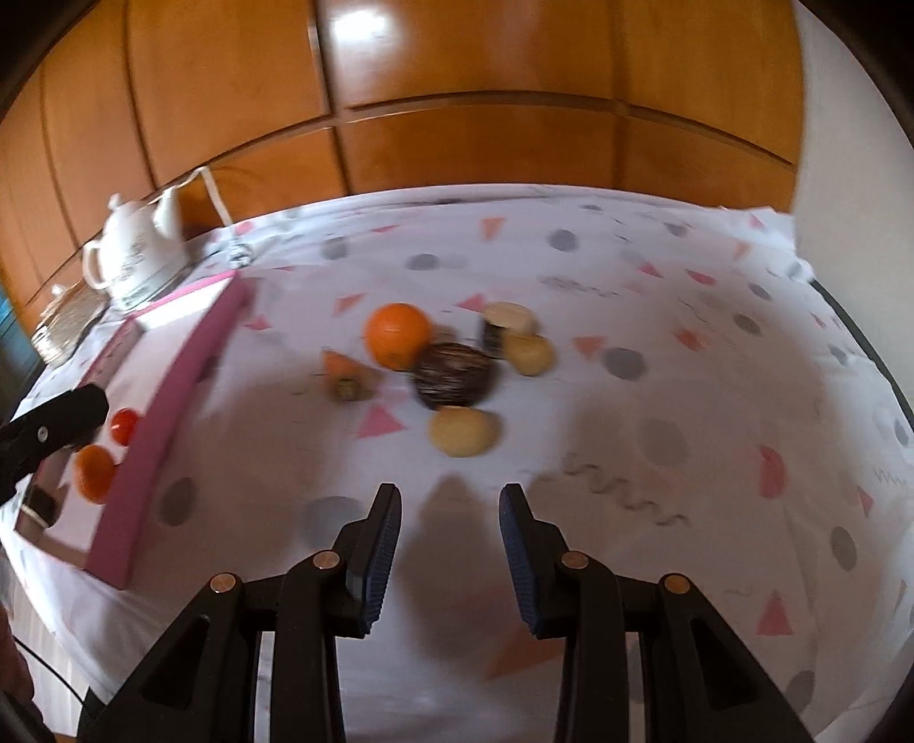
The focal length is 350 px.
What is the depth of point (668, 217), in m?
0.366
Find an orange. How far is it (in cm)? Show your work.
Pixel: (398, 331)
Opposite edges: (377, 361), (416, 307)
Apparent size = √((416 - 377)² + (361 - 307)²) = 67 px
Real size ≈ 3.9 cm
Distance from the camera = focal length × real size / apparent size = 350 × 3.9 / 67 = 20.4 cm
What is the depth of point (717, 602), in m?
0.097
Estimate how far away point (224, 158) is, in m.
0.373
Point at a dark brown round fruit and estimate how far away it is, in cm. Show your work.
Pixel: (452, 372)
Opposite edges: (412, 378), (495, 371)
Apparent size = √((495 - 412)² + (378 - 371)²) = 83 px
Real size ≈ 4.4 cm
Distance from the camera = focal length × real size / apparent size = 350 × 4.4 / 83 = 18.6 cm
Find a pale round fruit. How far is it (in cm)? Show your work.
Pixel: (458, 432)
Opposite edges: (428, 429), (498, 436)
Apparent size = √((498 - 428)² + (436 - 429)²) = 70 px
Real size ≈ 3.3 cm
Distance from the camera = focal length × real size / apparent size = 350 × 3.3 / 70 = 16.5 cm
